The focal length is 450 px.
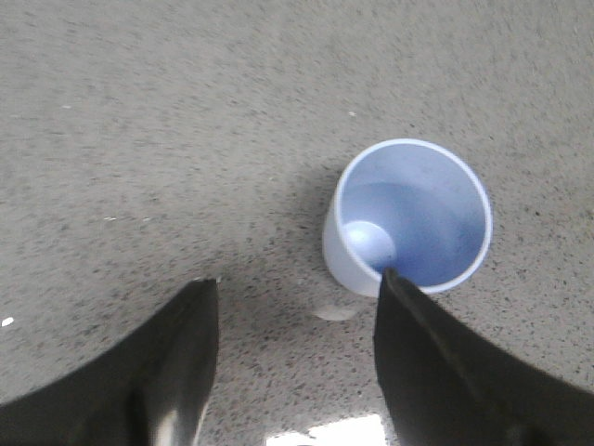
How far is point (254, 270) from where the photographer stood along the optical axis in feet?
1.021

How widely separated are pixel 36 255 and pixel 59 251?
0.047ft

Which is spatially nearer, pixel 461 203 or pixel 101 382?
pixel 101 382

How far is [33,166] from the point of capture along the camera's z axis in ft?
1.046

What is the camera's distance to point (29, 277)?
0.968ft

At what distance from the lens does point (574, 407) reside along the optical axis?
0.211 ft

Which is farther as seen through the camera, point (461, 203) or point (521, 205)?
point (521, 205)

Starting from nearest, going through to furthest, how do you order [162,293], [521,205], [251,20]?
1. [162,293]
2. [521,205]
3. [251,20]

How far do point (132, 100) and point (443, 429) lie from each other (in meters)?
0.323

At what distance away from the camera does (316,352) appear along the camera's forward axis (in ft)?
0.978

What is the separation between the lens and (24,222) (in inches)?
12.05

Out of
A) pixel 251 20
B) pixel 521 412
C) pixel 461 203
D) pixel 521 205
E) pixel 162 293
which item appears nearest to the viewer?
pixel 521 412

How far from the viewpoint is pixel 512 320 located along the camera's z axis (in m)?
0.318

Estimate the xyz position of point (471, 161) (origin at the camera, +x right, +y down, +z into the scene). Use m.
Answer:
(0.134, -0.032, 0.354)

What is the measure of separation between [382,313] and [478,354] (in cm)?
3.7

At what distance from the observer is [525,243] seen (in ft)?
1.102

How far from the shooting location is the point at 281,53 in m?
0.370

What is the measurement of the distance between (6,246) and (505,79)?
0.395m

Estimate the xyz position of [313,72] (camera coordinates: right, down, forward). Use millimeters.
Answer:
(12, -104, 367)

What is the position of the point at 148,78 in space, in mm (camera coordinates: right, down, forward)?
(-115, -95, 350)

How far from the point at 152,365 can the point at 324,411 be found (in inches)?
9.36

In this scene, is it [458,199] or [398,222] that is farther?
[398,222]

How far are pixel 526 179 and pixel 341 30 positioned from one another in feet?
0.628
